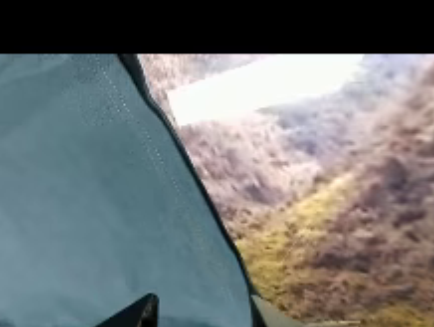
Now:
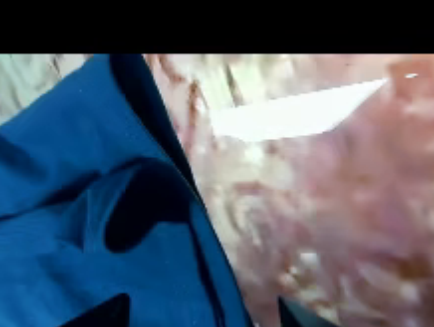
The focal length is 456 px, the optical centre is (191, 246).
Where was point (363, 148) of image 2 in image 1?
out of view
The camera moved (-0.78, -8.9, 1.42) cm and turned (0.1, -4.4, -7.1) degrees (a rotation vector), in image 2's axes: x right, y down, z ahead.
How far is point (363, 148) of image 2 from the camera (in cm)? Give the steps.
Match in image 1: out of view, so can't triangulate
Estimated depth ≈ 17.9 cm
